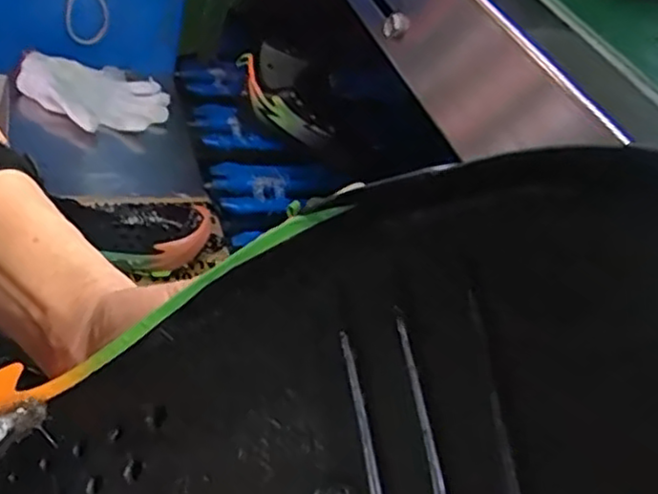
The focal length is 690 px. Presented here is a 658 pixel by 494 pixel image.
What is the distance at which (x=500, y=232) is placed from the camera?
16.0cm

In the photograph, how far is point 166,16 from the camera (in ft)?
3.108

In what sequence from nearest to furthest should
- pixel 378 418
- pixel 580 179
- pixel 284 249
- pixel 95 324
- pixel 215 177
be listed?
pixel 580 179, pixel 378 418, pixel 284 249, pixel 95 324, pixel 215 177

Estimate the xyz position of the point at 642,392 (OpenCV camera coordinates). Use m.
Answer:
(0.052, 0.025, 0.130)

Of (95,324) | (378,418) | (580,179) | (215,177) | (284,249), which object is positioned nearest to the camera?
(580,179)

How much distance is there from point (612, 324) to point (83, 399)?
0.505 feet

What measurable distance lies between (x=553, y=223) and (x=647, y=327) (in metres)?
0.027

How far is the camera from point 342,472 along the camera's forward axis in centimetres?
16.3

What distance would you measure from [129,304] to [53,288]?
1.85 inches

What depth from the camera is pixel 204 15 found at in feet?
3.277

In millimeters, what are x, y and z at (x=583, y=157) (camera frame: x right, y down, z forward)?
(46, -16, 141)

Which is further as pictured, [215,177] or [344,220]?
[215,177]

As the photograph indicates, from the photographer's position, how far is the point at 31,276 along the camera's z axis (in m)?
0.255

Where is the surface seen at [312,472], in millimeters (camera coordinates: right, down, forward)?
(-5, 54, 167)

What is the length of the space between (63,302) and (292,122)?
2.356 ft

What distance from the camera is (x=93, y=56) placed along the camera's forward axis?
914 mm

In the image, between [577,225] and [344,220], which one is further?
[344,220]

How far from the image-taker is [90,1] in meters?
0.867

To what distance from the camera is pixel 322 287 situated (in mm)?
189

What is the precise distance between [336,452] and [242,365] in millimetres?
40

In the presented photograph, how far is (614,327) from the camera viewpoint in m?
0.140

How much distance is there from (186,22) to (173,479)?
0.921m

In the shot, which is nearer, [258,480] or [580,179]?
[580,179]
